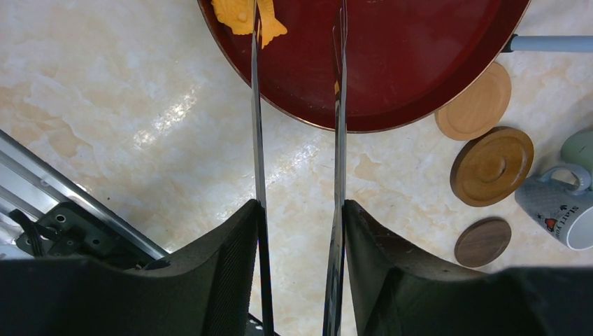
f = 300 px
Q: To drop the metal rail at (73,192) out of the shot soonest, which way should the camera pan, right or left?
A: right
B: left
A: A
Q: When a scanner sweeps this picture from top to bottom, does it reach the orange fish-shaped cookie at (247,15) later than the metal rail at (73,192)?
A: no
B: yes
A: A
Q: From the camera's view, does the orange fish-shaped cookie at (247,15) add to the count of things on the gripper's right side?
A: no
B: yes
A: A
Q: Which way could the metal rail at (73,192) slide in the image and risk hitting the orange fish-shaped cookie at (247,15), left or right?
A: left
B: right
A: B
